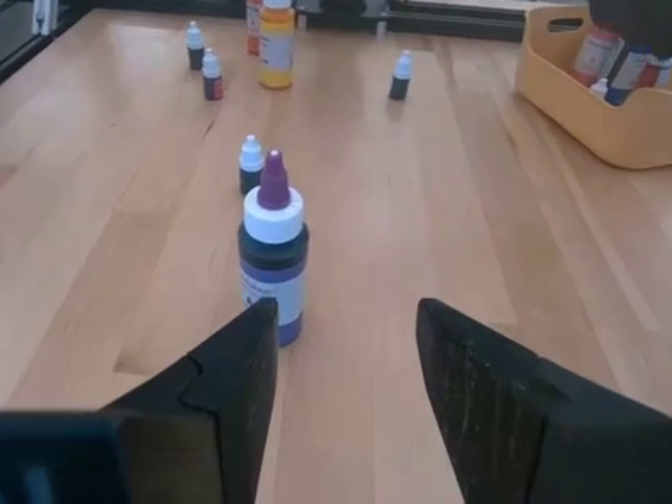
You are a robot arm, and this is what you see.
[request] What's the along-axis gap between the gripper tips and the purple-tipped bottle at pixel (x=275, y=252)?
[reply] about 3.8 inches
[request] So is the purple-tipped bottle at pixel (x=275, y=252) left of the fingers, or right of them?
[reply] left
